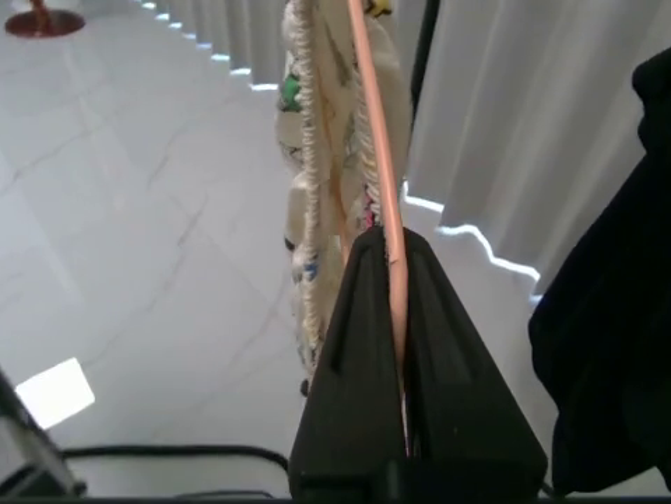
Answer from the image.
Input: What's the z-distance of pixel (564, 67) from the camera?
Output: About 105.8 centimetres.
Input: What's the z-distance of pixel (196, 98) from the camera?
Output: About 210.1 centimetres.
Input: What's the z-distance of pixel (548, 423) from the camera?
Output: About 112.8 centimetres.
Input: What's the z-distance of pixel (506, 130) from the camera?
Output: About 127.2 centimetres.
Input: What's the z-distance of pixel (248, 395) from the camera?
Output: About 117.1 centimetres.
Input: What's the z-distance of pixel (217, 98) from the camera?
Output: About 211.1 centimetres.
